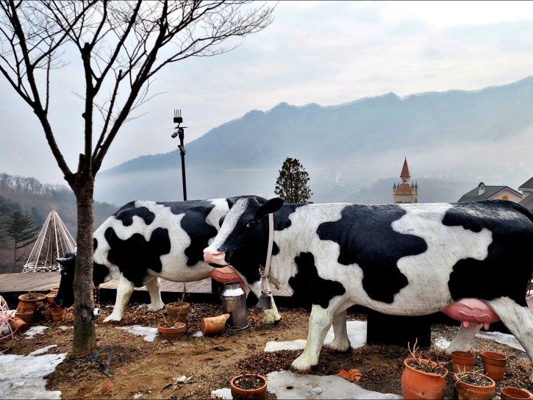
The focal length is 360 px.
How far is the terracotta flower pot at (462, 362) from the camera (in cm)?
365.0
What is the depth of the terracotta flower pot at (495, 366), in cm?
354.5
